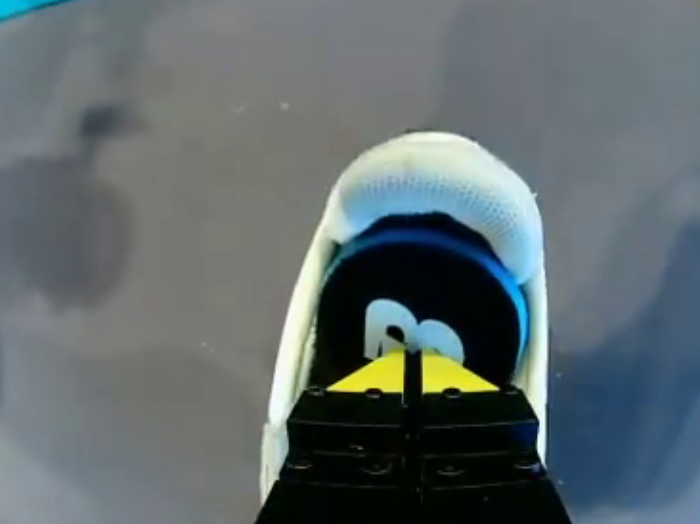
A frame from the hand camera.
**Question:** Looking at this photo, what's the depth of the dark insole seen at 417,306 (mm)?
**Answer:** 99 millimeters

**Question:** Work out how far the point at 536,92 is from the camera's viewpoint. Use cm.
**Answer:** 18.0 centimeters

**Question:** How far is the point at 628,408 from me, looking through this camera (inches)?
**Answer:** 6.7 inches

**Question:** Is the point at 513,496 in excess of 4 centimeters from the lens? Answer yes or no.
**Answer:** yes

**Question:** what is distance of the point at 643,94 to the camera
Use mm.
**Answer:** 170 millimeters

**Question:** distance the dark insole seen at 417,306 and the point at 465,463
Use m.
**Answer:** 0.041 meters

